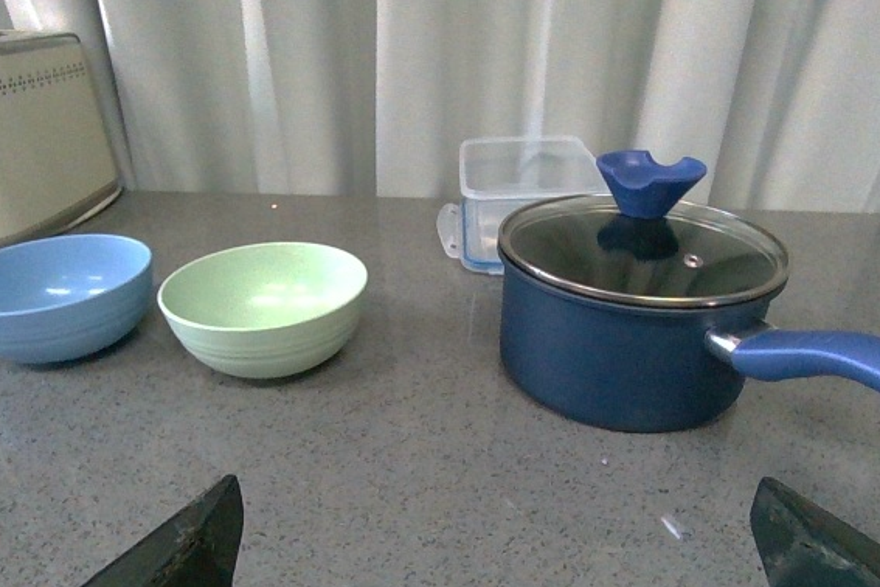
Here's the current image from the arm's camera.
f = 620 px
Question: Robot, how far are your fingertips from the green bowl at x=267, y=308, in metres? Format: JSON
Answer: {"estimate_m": 0.399}

